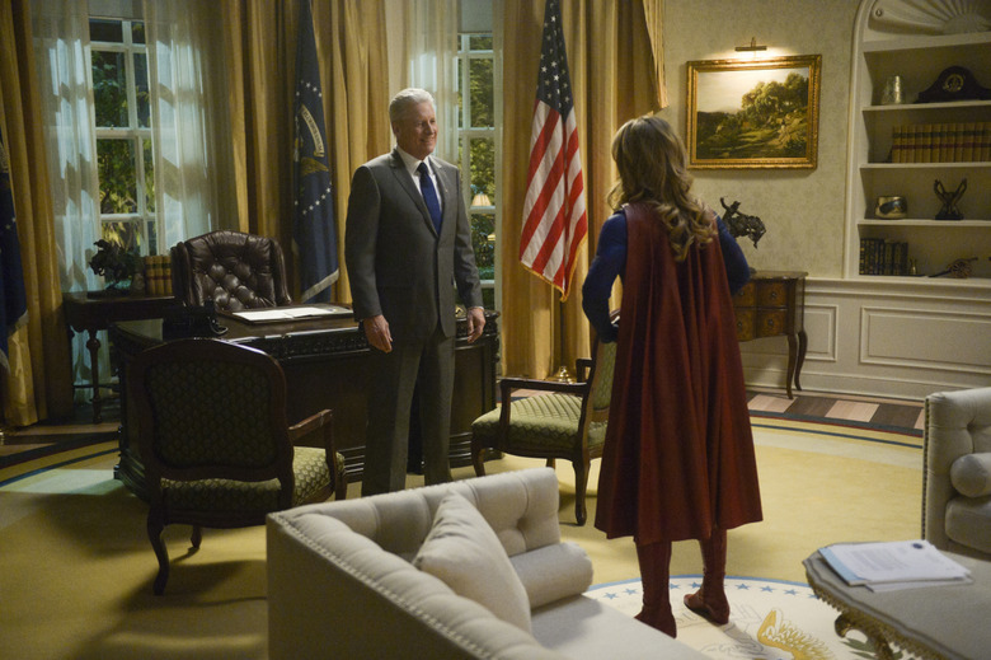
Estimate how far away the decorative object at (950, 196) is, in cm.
817.1
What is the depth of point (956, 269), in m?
7.592
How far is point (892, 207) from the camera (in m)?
8.308
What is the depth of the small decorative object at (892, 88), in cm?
829.3
